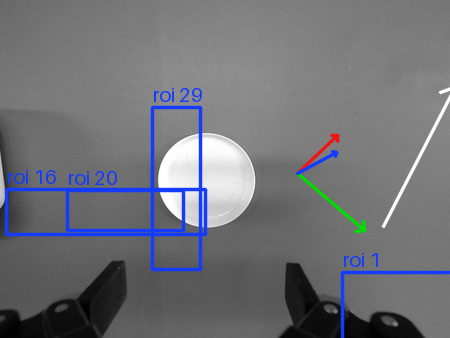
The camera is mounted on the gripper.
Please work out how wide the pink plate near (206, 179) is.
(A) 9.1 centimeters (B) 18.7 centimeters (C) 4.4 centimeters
(B) 18.7 centimeters

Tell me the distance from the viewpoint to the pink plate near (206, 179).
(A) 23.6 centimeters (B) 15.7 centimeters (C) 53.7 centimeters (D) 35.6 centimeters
(C) 53.7 centimeters

